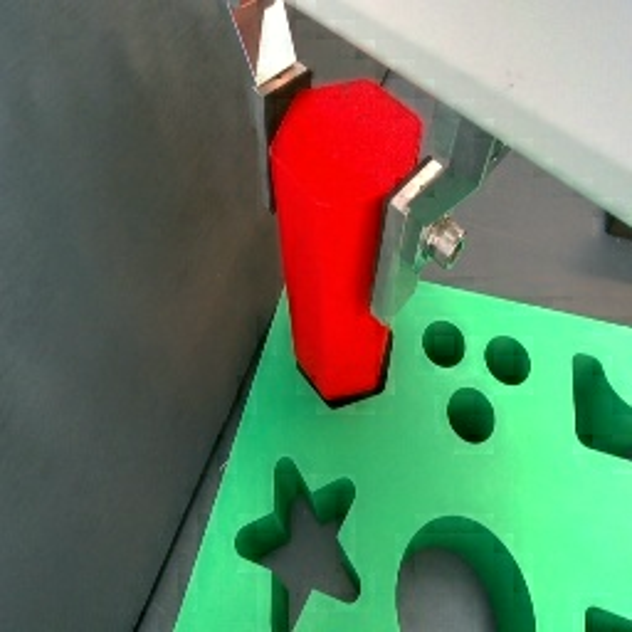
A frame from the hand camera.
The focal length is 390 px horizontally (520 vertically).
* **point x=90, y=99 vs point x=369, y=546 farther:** point x=90, y=99
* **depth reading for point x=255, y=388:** 20.5 cm
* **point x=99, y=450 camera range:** 20.0 cm
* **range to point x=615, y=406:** 18.6 cm
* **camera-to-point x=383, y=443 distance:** 18.5 cm
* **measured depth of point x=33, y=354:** 18.7 cm
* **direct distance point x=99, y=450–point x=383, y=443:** 14.6 cm
